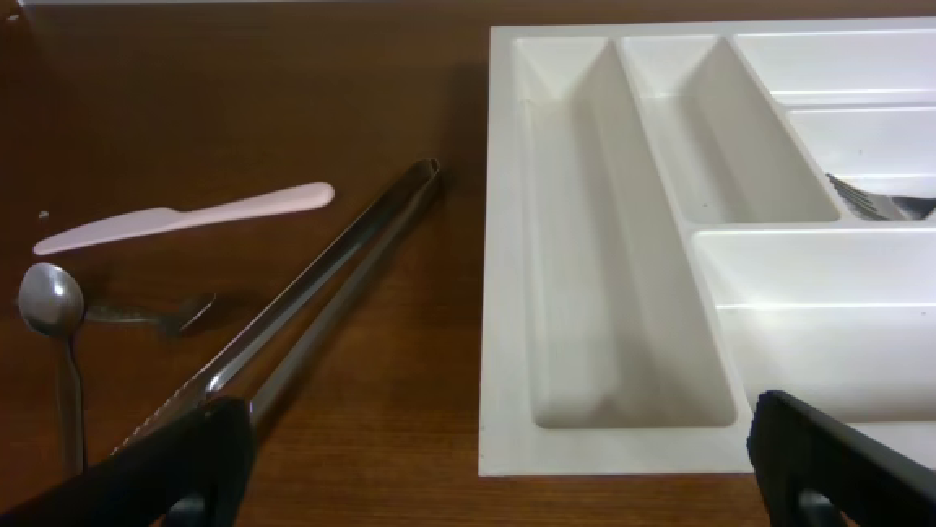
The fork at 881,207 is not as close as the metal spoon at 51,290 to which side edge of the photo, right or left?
left
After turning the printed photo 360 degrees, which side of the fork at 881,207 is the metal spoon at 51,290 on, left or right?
left
